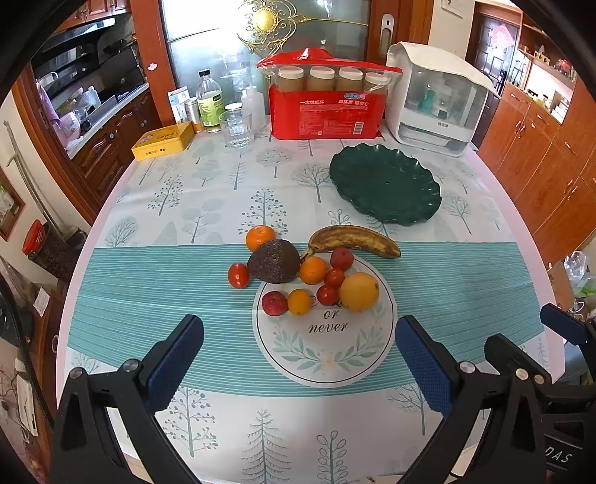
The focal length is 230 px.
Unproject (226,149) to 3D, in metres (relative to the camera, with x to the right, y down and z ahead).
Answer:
(-0.179, -0.261, 0.524)

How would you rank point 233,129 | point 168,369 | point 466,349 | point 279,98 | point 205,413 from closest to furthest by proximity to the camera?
point 168,369
point 205,413
point 466,349
point 279,98
point 233,129

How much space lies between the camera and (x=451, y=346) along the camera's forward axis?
26.8 centimetres

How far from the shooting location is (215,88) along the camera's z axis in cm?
49.4

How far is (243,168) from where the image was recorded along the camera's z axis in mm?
477

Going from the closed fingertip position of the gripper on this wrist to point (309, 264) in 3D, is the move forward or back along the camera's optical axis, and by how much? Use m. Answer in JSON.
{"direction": "forward", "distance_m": 0.178}

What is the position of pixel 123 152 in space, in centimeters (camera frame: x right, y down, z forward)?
(-126.3, -72.5, 119.9)

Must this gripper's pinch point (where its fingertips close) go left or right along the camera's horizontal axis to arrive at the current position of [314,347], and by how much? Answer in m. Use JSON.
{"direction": "right", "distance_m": 0.024}

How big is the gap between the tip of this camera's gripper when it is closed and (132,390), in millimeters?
97

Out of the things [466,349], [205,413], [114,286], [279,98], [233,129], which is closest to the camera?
[205,413]

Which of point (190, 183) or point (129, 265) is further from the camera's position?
point (190, 183)

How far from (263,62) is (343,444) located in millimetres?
677

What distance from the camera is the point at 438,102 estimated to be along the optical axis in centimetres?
41.6

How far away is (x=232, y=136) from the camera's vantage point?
20.13 inches

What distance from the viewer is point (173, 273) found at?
340 millimetres

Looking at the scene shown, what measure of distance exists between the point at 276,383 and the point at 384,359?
0.146m

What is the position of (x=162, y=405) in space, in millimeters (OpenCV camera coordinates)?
(-51, 58, 61)

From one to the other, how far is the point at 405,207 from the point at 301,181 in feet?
0.702

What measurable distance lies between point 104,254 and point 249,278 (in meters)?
0.347

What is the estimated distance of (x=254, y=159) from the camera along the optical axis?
0.497 m

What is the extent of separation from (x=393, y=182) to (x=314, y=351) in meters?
0.370

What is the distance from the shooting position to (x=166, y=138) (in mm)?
505

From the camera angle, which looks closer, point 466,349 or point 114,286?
point 466,349

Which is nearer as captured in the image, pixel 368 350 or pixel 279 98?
pixel 368 350

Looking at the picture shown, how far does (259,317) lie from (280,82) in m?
0.462

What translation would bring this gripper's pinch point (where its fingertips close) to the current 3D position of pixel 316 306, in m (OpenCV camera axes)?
(0.028, 0.040, 0.182)

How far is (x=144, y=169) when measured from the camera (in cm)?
50.8
